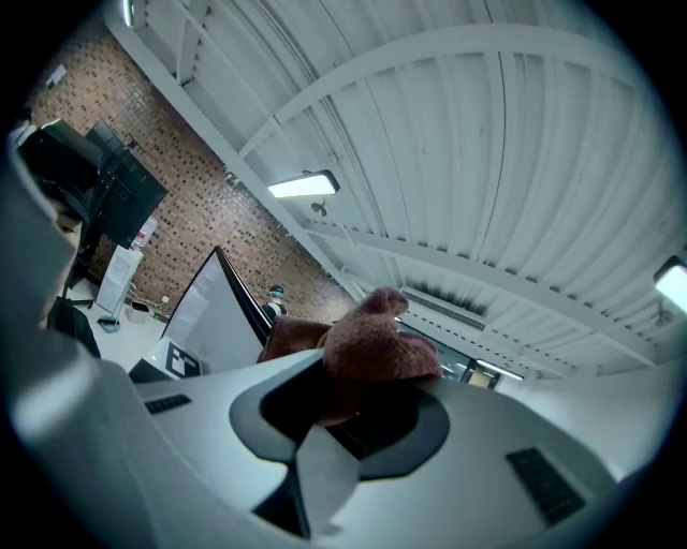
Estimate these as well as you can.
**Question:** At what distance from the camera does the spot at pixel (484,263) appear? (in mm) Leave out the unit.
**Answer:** 1264

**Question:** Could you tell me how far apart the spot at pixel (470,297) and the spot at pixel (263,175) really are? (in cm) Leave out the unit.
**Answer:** 357.0

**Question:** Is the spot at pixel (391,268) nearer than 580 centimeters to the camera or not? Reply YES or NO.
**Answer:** YES

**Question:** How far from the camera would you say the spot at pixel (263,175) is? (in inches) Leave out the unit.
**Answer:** 85.1

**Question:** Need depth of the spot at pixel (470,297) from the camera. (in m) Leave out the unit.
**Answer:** 1.878

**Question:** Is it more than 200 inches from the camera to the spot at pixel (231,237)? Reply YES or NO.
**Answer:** NO

